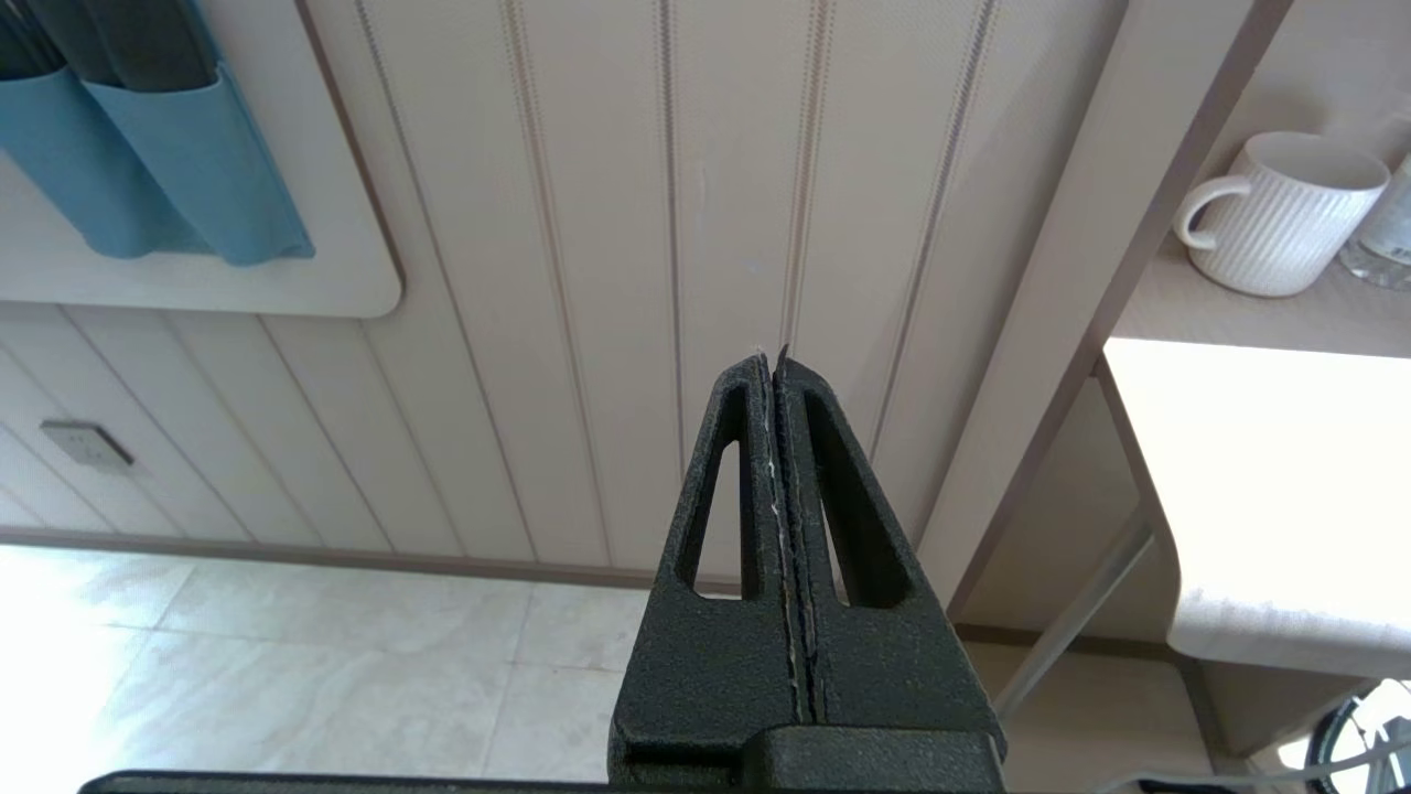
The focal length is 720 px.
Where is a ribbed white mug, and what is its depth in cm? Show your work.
Location: (1305, 183)
Endpoints: (1218, 281), (1326, 139)
Size in the image = √((1326 − 1218)² + (281 − 139)²) = 178 px
True size ≈ 12.0 cm
Depth = focal length × true size ÷ size in the image = 720 × 12.0 ÷ 178 = 48.5 cm
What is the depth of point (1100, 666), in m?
1.093
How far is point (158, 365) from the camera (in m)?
0.817
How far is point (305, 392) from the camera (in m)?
0.832
